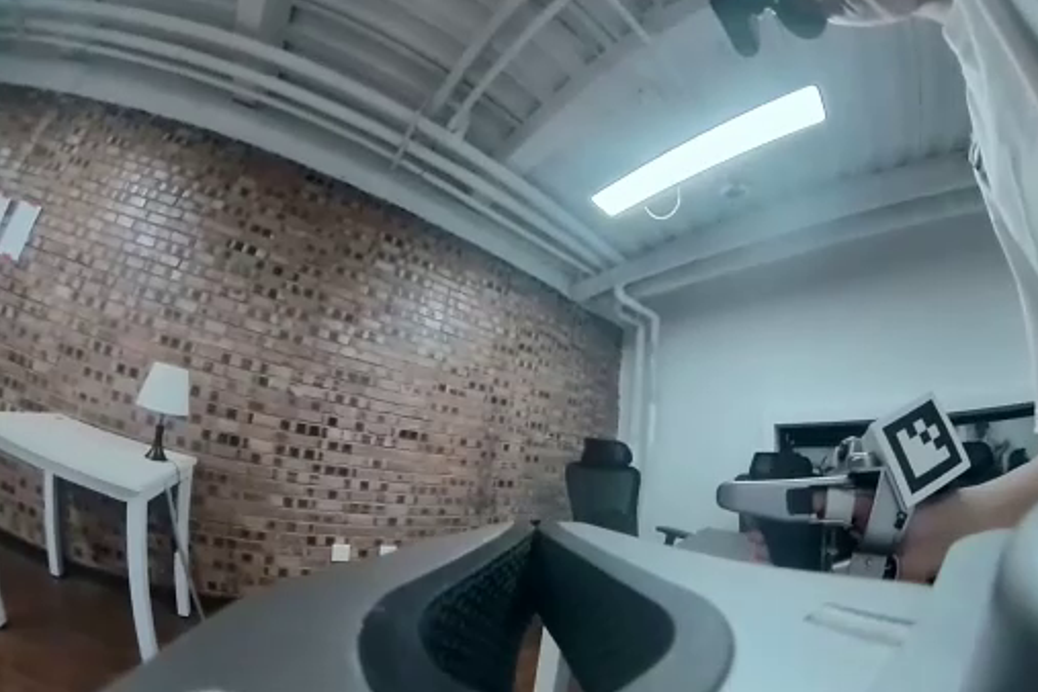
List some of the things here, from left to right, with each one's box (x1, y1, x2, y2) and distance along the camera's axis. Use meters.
- black office chair: [565, 438, 641, 536], 1.769 m
- fluorescent ceiling light: [592, 86, 825, 215], 1.121 m

